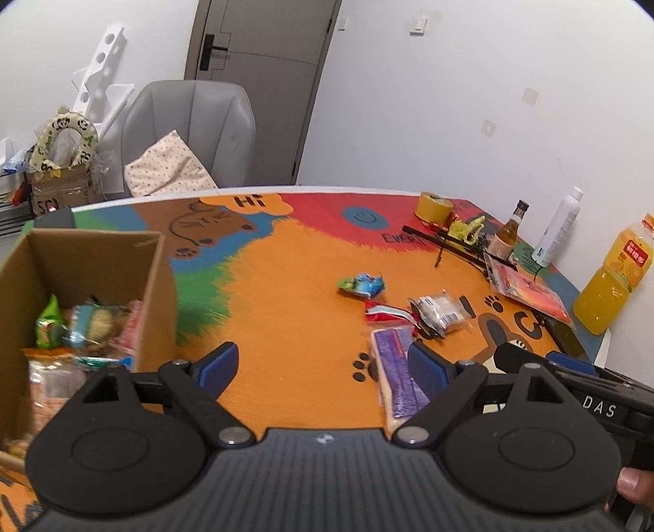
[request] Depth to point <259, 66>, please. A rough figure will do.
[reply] Somewhere near 61 inches.
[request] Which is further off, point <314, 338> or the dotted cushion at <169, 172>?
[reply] That would be the dotted cushion at <169, 172>.
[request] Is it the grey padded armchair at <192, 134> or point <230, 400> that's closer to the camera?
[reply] Point <230, 400>.
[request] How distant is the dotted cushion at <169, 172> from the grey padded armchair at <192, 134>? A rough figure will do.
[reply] Roughly 7 inches in a straight line.
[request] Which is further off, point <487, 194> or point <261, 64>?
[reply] Point <261, 64> is more distant.
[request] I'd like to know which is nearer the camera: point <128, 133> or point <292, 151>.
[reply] Point <128, 133>, I think.
